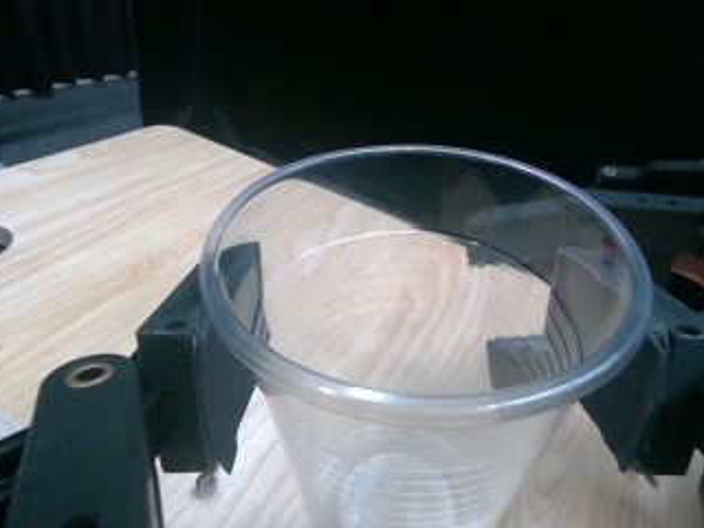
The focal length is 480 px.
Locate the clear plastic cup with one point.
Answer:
(425, 361)

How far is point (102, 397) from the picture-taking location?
0.06 m

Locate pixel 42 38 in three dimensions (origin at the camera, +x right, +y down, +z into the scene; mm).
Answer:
(-1234, -902, 1925)

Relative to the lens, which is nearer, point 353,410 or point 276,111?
point 353,410

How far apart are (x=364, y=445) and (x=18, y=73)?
2.43 metres

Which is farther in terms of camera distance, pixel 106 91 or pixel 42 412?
pixel 106 91

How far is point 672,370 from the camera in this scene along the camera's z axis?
6.9 cm

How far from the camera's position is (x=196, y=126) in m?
1.46

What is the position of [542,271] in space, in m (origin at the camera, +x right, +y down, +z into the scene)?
(0.041, 0.002, 0.102)

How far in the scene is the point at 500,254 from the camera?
0.11 metres

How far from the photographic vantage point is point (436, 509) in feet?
0.26

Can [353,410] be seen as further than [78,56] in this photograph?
No

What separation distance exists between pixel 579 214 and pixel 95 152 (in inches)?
18.98

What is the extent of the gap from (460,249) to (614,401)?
0.172ft

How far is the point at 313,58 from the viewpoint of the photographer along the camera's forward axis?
112.4 cm

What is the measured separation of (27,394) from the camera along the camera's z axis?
245 millimetres

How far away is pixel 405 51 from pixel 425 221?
3.089 ft

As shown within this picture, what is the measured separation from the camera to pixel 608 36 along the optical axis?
0.73 metres
